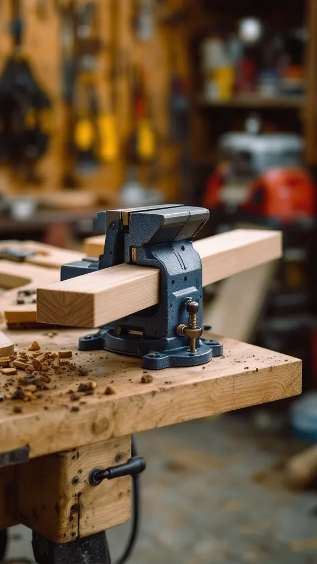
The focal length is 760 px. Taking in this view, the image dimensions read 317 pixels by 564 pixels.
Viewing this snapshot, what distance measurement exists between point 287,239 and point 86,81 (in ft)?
5.77

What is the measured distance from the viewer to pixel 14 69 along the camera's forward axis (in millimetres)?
4273

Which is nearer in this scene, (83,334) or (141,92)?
(83,334)

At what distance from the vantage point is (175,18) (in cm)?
495

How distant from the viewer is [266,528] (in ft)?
8.91

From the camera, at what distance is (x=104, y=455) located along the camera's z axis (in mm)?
1161

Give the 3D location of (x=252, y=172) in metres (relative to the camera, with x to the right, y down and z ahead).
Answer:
(0.50, -0.58, 4.07)

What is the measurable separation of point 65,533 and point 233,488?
1982 mm

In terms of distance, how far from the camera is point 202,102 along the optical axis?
503 centimetres

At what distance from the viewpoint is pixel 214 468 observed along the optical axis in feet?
10.5

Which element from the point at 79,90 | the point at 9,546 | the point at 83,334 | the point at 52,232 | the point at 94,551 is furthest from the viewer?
the point at 79,90

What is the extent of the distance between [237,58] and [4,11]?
1406mm

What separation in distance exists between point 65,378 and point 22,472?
0.56 ft

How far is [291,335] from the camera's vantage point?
3.77 m

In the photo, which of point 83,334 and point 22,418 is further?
point 83,334

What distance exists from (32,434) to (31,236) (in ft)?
9.72

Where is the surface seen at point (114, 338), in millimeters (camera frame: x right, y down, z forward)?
(-74, 96, 1297)

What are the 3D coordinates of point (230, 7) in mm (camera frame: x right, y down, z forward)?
(474, -1810, 5031)

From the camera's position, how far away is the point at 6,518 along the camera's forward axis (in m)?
1.22

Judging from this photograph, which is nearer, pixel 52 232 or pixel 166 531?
pixel 166 531

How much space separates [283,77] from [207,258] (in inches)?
131

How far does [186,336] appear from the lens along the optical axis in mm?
1246

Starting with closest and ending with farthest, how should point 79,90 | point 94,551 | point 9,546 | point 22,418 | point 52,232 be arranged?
point 22,418 < point 94,551 < point 9,546 < point 52,232 < point 79,90
